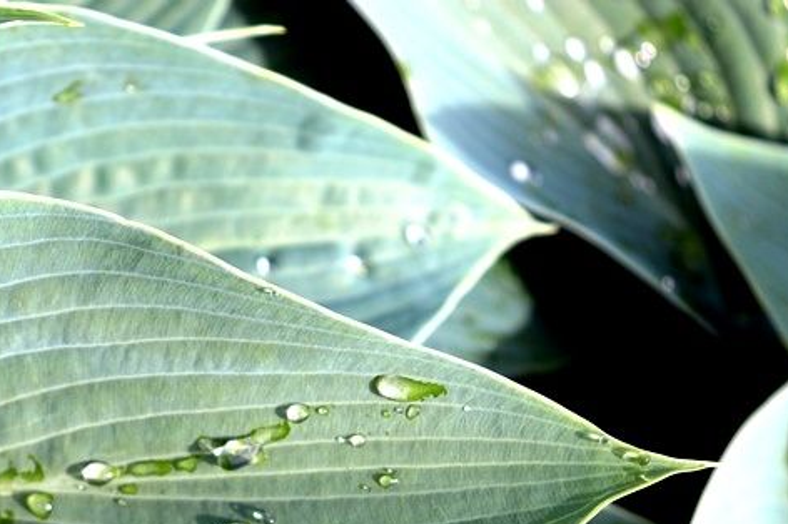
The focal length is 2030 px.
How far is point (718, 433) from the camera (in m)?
0.472
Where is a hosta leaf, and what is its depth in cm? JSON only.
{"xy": [239, 169], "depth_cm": 39.6}
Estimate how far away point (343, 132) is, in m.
0.401
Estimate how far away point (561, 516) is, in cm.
28.6
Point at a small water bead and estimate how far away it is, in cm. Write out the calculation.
Location: (406, 387)
Opposite edges: (371, 386), (446, 391)
Apparent span = √((446 - 371)² + (391 - 386)²) = 75 px
True span ≈ 1.1 cm
Distance = focal length · true span / apparent span = 2030 · 1.1 / 75 = 29.8 cm
